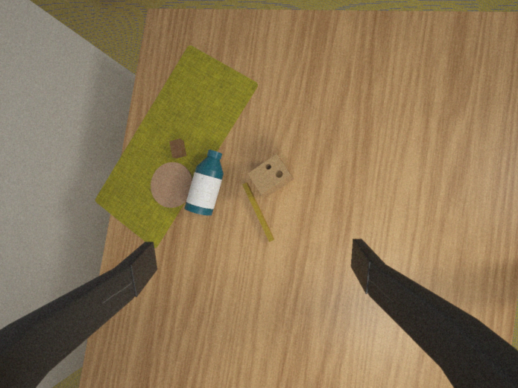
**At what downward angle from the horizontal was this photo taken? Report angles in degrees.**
77

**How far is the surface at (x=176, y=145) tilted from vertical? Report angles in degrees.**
89

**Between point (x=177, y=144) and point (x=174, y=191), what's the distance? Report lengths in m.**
0.105

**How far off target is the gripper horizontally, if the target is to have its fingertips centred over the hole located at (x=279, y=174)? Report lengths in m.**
0.088

